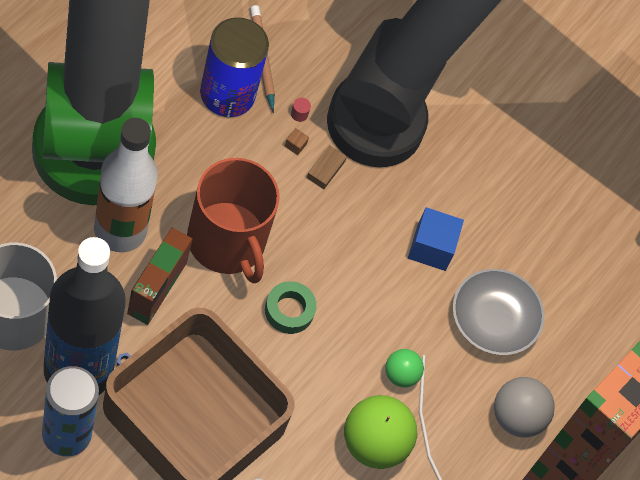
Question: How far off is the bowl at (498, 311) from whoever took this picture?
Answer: roughly 2.25m

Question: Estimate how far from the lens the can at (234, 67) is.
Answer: roughly 2.20m

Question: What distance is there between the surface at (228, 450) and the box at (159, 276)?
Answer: roughly 0.20m

